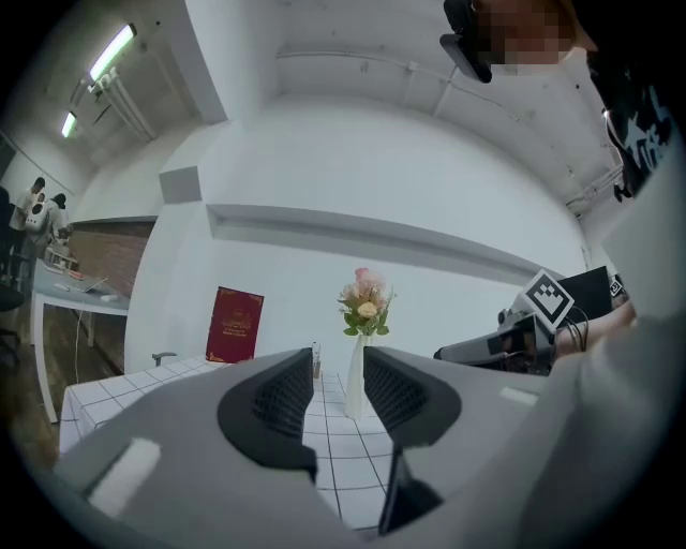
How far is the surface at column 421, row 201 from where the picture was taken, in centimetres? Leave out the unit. 81.4
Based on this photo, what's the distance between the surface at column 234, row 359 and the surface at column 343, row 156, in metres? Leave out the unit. 1.178
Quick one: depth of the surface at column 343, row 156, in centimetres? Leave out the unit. 87.0
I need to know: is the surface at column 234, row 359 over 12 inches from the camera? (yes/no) yes
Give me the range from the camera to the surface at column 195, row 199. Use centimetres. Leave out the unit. 71.4
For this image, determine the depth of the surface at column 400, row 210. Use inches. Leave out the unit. 30.9
